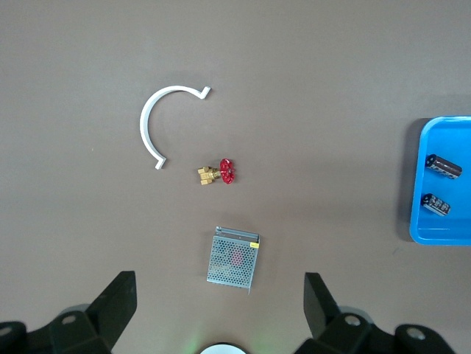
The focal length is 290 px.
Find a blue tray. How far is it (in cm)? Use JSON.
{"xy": [445, 136], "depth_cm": 57.6}
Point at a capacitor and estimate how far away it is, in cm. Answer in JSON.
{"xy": [430, 202], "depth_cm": 57.5}
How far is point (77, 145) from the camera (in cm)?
62.2
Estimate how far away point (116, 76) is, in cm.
59.0
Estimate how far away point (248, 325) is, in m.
0.685
